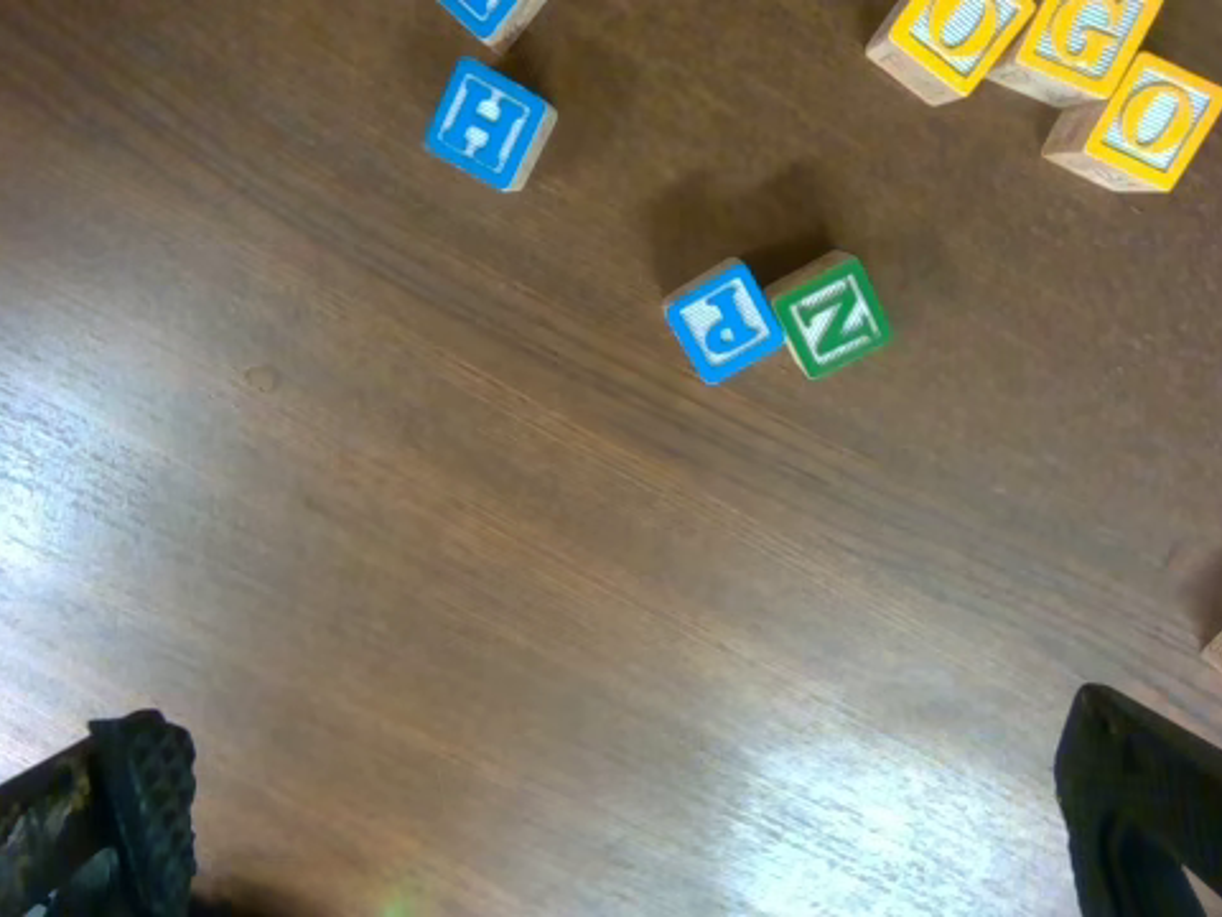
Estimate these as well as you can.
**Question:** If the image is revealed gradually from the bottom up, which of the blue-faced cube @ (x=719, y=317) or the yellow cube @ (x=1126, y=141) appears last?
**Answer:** The yellow cube.

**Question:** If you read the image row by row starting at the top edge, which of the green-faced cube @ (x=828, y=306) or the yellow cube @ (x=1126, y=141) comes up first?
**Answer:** The yellow cube.

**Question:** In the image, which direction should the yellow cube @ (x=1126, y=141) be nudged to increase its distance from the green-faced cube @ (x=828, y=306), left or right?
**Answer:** Right.

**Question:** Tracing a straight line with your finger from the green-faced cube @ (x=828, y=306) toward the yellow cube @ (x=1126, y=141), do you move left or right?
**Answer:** Right.

